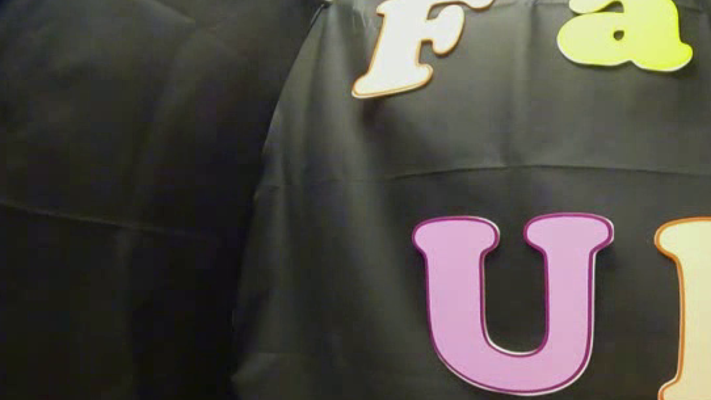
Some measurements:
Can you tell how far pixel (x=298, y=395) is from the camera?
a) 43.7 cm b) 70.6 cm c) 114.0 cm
b
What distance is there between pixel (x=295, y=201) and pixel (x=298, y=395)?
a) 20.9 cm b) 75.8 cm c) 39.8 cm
c
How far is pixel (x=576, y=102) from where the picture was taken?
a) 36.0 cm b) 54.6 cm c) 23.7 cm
b
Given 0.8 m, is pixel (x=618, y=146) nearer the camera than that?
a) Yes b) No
a
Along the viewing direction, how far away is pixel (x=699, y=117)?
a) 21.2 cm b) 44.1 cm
b
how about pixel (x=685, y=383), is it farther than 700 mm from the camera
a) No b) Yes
a
